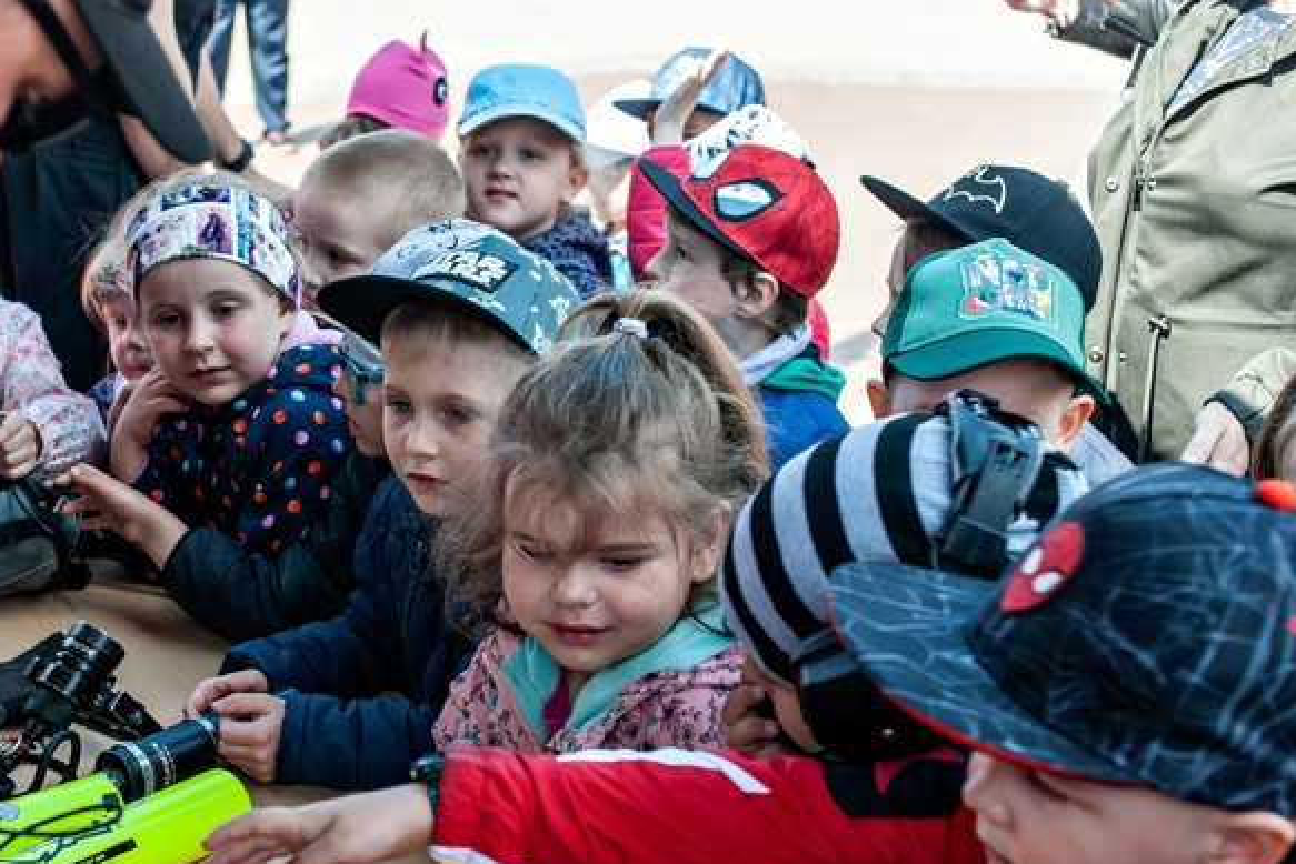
the red spider-man cap at <761, 212> distance from the girl in floral jacket at <607, 543>: 0.7 m
distance from camera to the point at <1045, 829>: 1.4 m
the girl in polka dot jacket at <216, 383> depth from viewpoint: 2.4 m
less depth (the point at <1281, 458> vs the red spider-man cap at <761, 212>): the point at <1281, 458>
measured distance the girl in polka dot jacket at <216, 383> to the child wearing spider-man cap at <759, 278>: 0.5 m
farther of the boy in navy jacket at <396, 591> and the girl in floral jacket at <607, 543>: the boy in navy jacket
